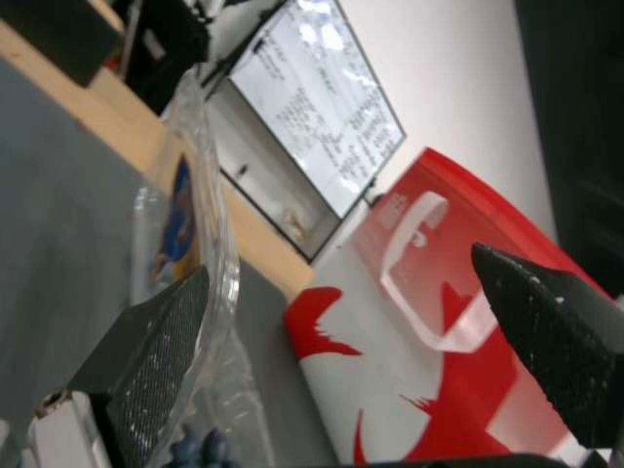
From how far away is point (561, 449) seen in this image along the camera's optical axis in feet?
0.882

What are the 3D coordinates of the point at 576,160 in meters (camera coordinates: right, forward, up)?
(3.308, 3.899, 0.715)

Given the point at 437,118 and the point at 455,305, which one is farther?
the point at 437,118

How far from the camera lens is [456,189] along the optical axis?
0.364m

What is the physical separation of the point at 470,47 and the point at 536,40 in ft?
2.563

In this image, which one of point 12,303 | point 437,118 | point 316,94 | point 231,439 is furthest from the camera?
point 437,118

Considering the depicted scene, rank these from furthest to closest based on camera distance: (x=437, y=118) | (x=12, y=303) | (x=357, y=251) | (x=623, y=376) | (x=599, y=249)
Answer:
(x=599, y=249) > (x=437, y=118) > (x=357, y=251) > (x=12, y=303) > (x=623, y=376)

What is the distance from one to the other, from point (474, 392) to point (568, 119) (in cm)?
452.7

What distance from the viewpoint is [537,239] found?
0.987ft

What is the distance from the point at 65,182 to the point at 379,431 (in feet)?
1.172

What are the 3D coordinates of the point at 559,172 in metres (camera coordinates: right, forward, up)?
(3.142, 3.947, 0.606)

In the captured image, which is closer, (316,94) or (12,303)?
(12,303)

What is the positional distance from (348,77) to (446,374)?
2.568 metres

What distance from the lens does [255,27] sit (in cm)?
222.1

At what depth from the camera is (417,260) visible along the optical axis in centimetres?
36.6

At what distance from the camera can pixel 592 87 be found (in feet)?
11.555

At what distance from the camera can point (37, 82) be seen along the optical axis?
34.0 cm

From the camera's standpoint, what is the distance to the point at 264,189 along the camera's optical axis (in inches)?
123.92

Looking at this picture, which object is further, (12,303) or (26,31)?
(26,31)

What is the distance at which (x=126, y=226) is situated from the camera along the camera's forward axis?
1.025ft

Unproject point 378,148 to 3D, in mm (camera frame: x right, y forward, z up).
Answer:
(648, 3047, 637)

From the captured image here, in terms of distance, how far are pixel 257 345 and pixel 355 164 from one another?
2764mm

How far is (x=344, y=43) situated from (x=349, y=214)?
1.279 m
